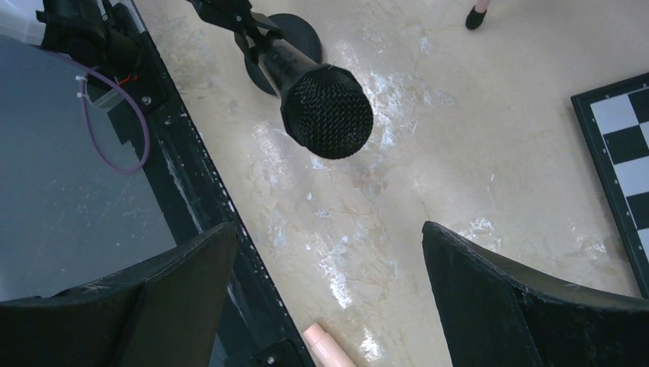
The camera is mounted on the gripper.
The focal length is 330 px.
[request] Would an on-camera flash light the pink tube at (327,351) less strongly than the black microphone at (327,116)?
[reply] yes
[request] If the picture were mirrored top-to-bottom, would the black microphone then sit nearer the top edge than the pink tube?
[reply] no
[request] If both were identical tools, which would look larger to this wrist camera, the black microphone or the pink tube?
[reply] the black microphone
